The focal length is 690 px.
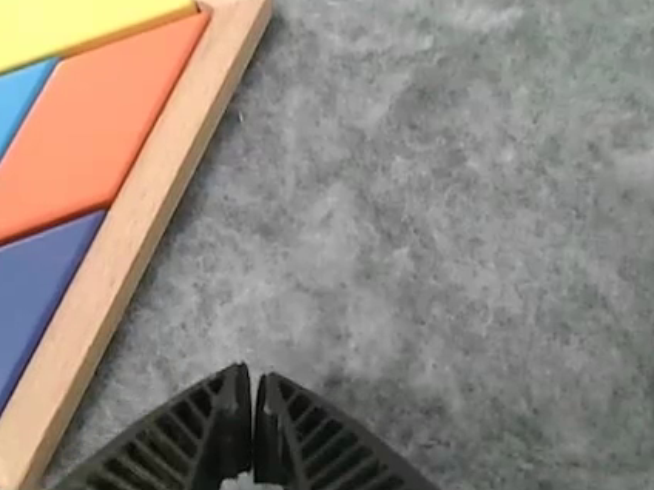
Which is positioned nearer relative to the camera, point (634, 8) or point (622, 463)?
point (622, 463)

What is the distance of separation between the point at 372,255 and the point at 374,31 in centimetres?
5.4

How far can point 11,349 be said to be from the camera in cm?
13.4

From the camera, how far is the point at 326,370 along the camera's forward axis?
0.143 metres

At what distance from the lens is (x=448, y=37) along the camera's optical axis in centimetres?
16.6

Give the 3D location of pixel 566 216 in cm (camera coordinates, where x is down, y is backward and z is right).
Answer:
(-0.6, -15.5, 5.2)

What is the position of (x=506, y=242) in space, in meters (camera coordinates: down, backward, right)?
(0.000, -0.153, 0.039)

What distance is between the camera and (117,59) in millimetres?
153

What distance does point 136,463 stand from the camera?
101 mm

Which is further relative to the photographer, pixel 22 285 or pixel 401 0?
pixel 401 0

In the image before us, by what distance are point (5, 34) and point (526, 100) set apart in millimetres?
118

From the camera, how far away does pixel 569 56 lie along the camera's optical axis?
166mm

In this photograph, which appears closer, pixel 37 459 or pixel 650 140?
pixel 37 459

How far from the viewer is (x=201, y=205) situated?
15.4 centimetres

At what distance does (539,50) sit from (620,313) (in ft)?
0.208

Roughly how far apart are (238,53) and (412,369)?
7.8 centimetres

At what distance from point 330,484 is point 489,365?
5.8 centimetres

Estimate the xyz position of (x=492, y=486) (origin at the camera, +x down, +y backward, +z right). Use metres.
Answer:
(0.048, -0.137, 0.033)

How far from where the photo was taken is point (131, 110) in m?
0.150

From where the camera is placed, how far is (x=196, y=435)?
11.2cm

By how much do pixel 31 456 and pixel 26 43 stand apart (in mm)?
89
